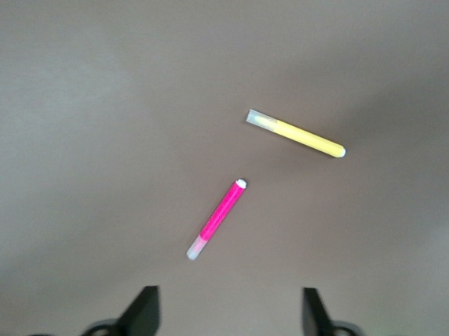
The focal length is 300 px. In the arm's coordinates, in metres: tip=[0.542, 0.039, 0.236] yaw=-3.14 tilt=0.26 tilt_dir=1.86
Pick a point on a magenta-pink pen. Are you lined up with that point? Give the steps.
Magenta-pink pen: pixel (239, 184)
Spot straight below the gripper: (228, 169)
Gap right in the image ≈ 0.014 m
Gap up in the image ≈ -0.020 m
Image right, in the arm's axes = (cos(yaw), sin(yaw)) = (cos(-3.14), sin(-3.14)) = (-1.000, -0.002)
Image up, in the arm's axes = (-sin(yaw), cos(yaw)) = (0.002, -1.000)
Move = gap right · image right + gap up · image up = 0.014 · (-1.000, -0.002) + (-0.020) · (0.002, -1.000) = (-0.014, 0.020) m
New position = tip + move = (0.542, 0.039) + (-0.014, 0.020) = (0.528, 0.059) m
Length of the move = √((-0.014)² + 0.020²) = 0.024 m
Lined up (within 0.02 m)? 0.024 ≥ 0.02, so no
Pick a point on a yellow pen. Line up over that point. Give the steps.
Yellow pen: pixel (255, 117)
Spot straight below the gripper: (228, 169)
Gap right in the image ≈ 0.034 m
Gap up in the image ≈ 0.066 m
Image right, in the arm's axes = (cos(yaw), sin(yaw)) = (cos(-3.14), sin(-3.14)) = (-1.000, -0.002)
Image up, in the arm's axes = (-sin(yaw), cos(yaw)) = (0.002, -1.000)
Move = gap right · image right + gap up · image up = 0.034 · (-1.000, -0.002) + 0.066 · (0.002, -1.000) = (-0.034, -0.066) m
New position = tip + move = (0.542, 0.039) + (-0.034, -0.066) = (0.508, -0.027) m
Length of the move = √((-0.034)² + (-0.066)²) = 0.074 m
Lined up before the move (within 0.02 m)? 0.074 ≥ 0.02, so no
